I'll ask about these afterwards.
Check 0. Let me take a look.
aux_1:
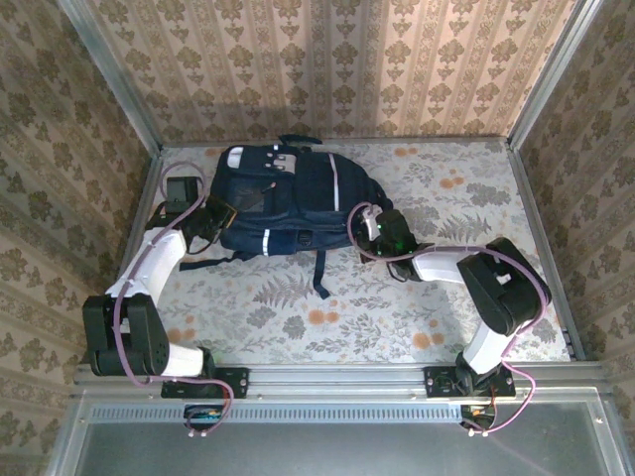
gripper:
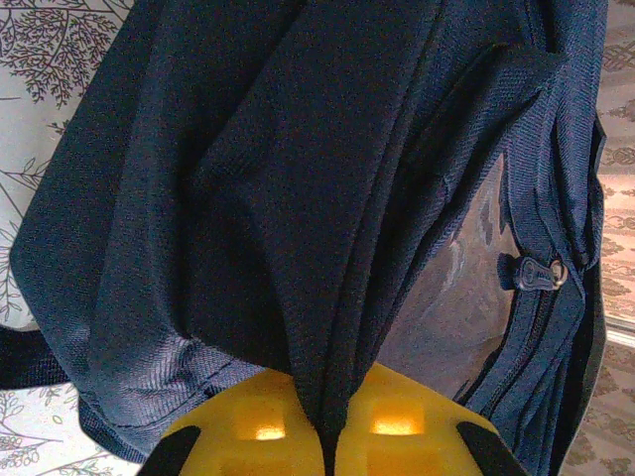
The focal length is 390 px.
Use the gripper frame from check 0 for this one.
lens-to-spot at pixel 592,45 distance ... 20.0 centimeters
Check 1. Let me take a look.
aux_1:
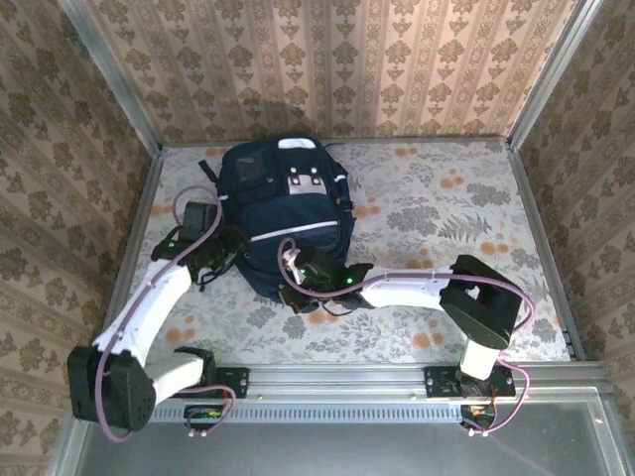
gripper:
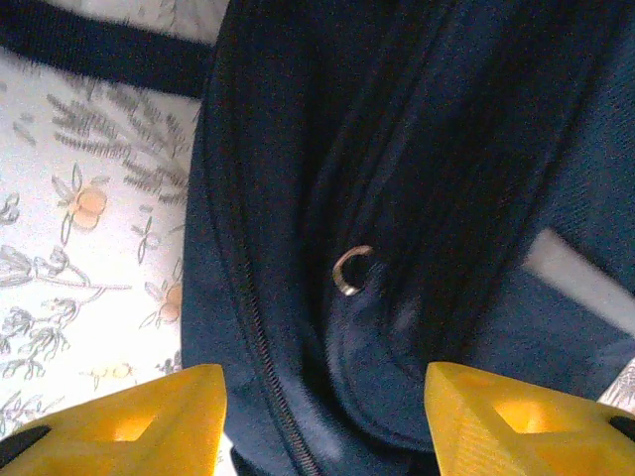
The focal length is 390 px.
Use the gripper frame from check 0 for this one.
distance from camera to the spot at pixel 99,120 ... 13.6 centimeters
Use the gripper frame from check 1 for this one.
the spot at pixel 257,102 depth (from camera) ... 12.1 centimeters
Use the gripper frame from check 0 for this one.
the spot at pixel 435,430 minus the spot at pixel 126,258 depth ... -5.1 centimeters
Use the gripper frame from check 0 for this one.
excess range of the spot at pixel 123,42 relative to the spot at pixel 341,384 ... 6.5 centimeters
